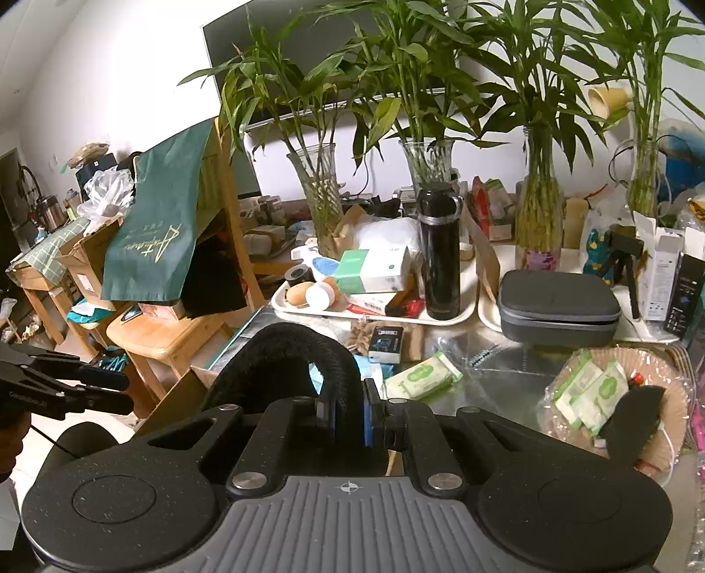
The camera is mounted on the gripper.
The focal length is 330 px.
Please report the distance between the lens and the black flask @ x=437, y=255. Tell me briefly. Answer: Depth: 53 centimeters.
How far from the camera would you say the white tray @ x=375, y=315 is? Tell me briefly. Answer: 61 centimeters.
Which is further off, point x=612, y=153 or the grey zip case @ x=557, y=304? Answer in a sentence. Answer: Point x=612, y=153 sits farther back.
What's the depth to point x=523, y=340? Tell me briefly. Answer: Roughly 46 centimeters.
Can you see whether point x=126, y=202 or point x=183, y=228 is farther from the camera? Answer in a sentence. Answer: That would be point x=126, y=202.
